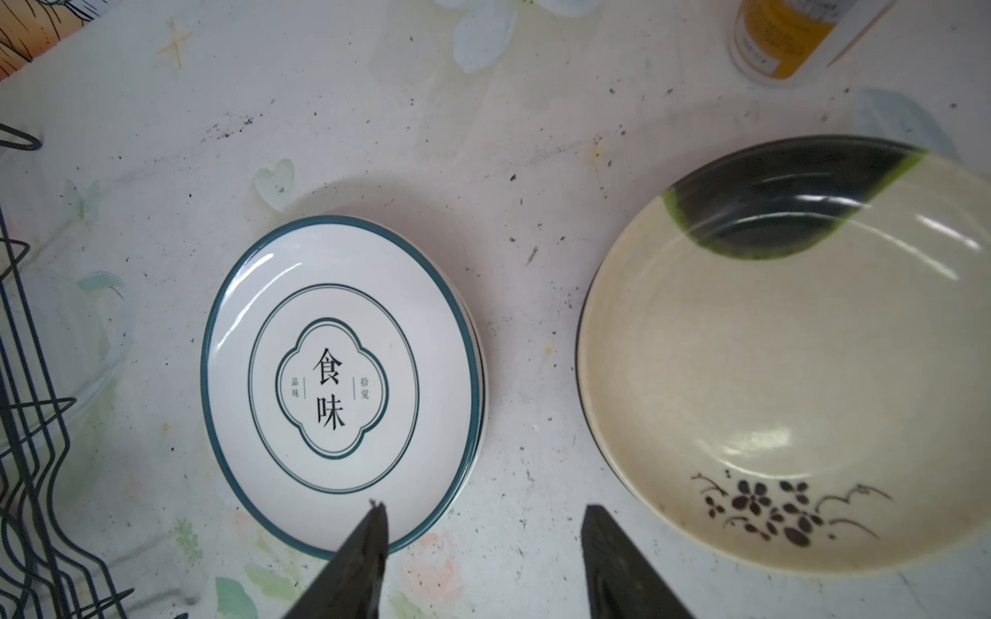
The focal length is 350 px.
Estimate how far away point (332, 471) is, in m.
0.209
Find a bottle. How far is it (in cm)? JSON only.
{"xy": [777, 37], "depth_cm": 14.1}
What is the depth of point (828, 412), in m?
0.139
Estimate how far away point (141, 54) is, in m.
0.264
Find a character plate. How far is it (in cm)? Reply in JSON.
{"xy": [338, 375], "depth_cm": 20.6}
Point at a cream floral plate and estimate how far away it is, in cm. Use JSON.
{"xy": [777, 375], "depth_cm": 14.3}
